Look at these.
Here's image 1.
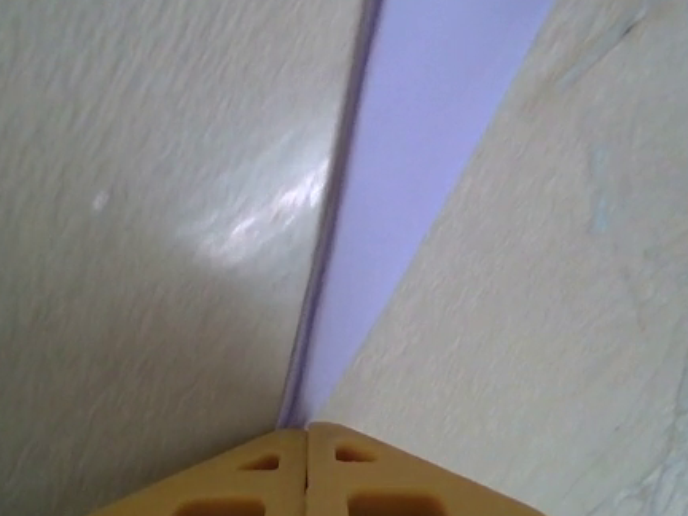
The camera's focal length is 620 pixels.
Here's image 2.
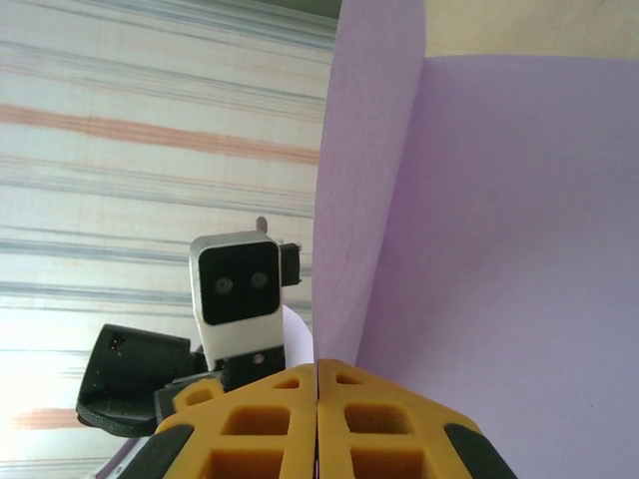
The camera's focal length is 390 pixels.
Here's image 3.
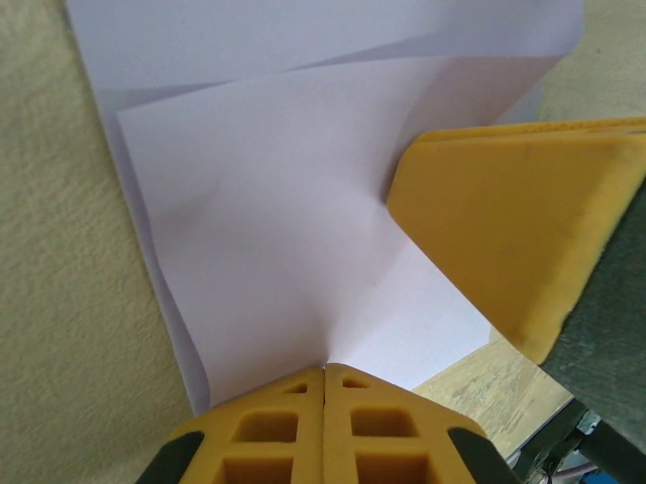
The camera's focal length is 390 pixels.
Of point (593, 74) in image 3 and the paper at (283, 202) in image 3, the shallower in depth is the paper at (283, 202) in image 3.
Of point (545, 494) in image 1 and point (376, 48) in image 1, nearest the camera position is point (376, 48) in image 1.
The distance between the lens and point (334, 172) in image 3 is 72 millimeters.
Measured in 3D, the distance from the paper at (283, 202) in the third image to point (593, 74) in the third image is 101 millimeters.
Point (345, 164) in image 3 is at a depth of 73 millimeters.
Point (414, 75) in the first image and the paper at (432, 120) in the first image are 8 millimeters apart.
